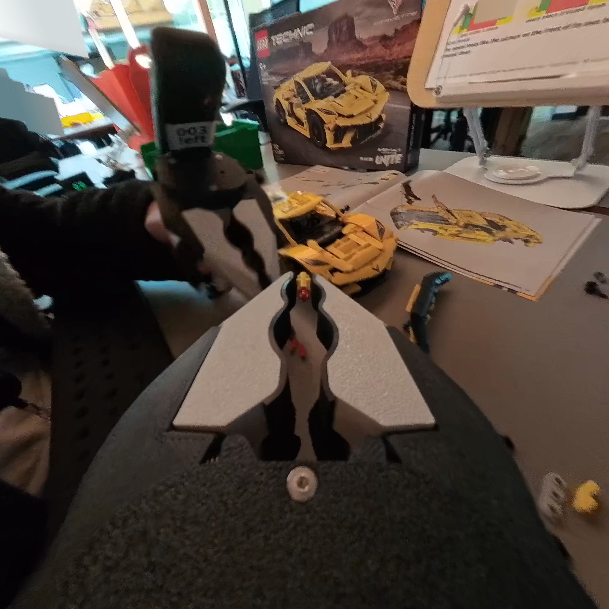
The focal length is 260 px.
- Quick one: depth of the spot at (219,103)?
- ~19.6 cm
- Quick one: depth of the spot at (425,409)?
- ~6.7 cm
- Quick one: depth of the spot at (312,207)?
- ~32.0 cm
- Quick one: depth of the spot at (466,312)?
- ~24.7 cm
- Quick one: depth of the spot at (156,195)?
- ~20.5 cm
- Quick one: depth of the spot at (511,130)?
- ~184.7 cm
